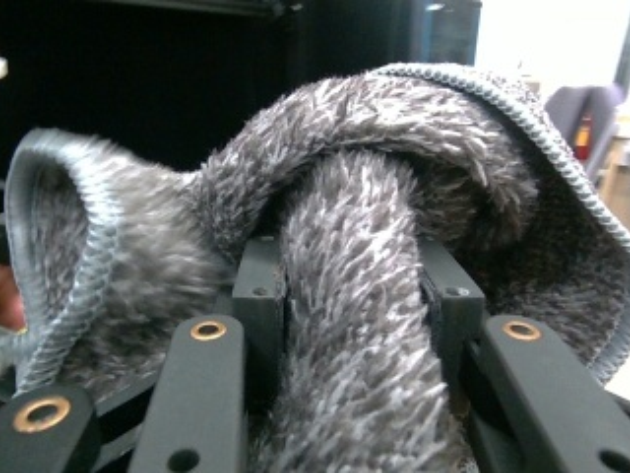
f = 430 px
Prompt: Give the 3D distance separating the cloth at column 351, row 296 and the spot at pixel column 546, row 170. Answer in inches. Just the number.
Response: 2.2

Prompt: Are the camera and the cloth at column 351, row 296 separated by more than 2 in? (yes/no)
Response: yes

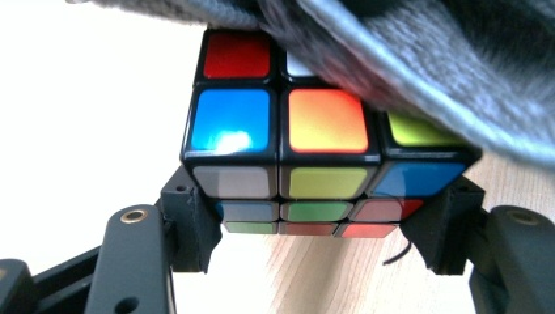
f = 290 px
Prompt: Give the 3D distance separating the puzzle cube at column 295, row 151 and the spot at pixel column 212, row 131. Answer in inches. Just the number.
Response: 0.7

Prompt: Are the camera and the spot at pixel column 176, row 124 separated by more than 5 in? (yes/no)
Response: yes

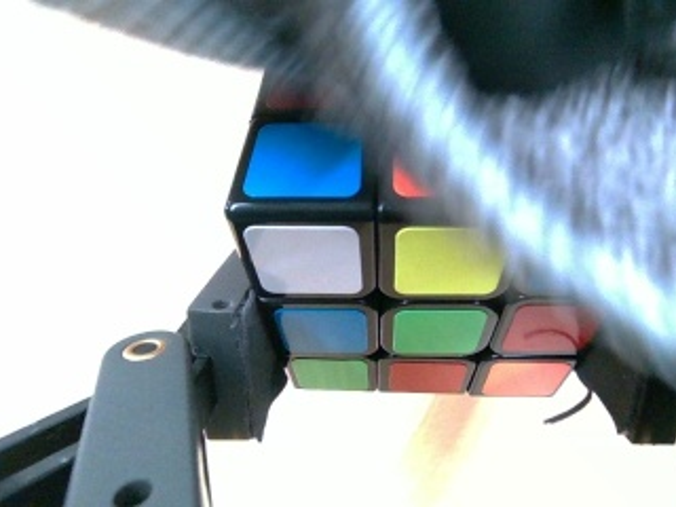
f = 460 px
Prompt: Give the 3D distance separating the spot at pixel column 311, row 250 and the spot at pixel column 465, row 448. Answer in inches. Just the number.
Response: 4.6

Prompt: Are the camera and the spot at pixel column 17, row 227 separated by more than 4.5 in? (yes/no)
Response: yes

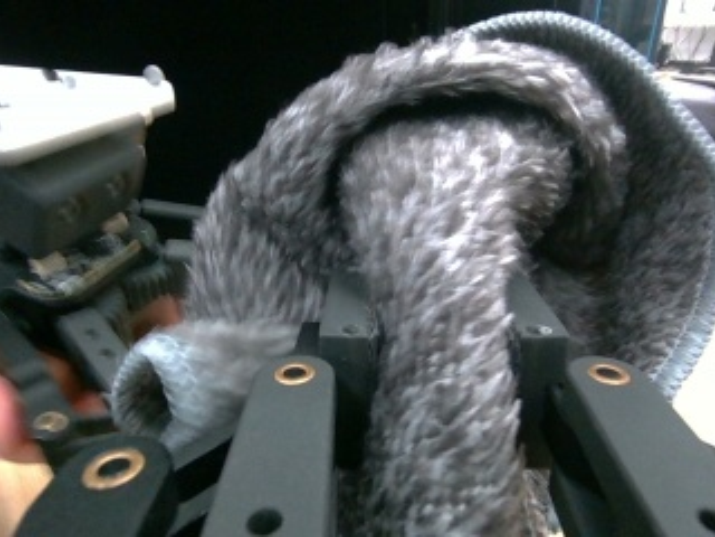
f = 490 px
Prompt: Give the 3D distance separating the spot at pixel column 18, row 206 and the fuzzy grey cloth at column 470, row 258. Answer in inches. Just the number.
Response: 5.1

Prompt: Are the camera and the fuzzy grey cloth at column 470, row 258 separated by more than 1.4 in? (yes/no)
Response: yes

